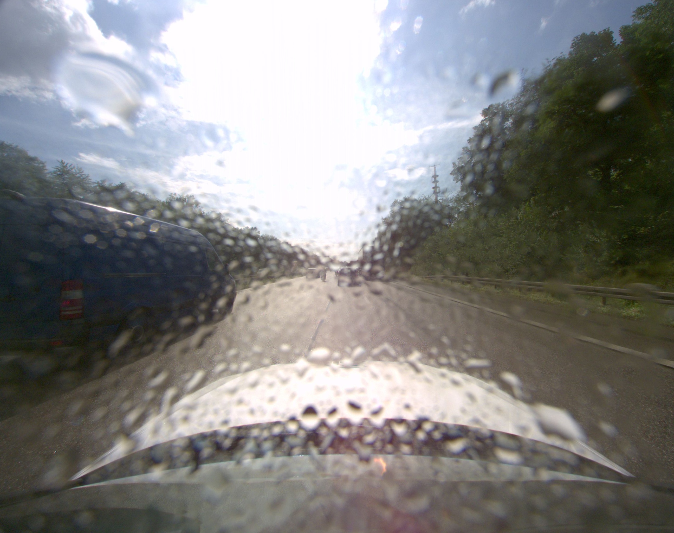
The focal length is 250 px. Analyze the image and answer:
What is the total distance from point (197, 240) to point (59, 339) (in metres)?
3.83

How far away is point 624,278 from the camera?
1059 cm

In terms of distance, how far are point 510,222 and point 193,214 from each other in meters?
63.6

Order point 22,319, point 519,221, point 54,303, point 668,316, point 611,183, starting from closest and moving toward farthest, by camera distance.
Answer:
point 22,319, point 54,303, point 668,316, point 611,183, point 519,221

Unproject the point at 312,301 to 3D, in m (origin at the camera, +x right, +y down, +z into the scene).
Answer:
(-1.31, 1.61, 11.29)

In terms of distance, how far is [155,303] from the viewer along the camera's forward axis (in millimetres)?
5157

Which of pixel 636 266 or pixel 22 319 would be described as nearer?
pixel 22 319

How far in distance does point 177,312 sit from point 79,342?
2115 millimetres

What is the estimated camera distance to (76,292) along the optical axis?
3.66m

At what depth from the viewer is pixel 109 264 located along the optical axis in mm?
4191

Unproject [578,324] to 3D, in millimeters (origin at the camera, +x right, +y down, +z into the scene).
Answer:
(5963, 1465, 6341)

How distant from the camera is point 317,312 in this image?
855cm

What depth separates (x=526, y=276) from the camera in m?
15.6

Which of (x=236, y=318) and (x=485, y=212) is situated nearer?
(x=236, y=318)

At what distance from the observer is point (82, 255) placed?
381cm

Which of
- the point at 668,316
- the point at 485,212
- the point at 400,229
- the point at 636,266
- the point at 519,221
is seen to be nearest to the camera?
the point at 668,316

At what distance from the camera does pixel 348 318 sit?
7.42 m

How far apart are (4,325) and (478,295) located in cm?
1456

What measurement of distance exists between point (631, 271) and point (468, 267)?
1232 cm

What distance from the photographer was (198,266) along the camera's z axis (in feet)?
21.6

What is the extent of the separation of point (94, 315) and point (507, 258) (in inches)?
791

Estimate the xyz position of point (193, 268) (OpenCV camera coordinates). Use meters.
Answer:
(-3.80, 0.09, 6.44)

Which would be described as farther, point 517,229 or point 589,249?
point 517,229
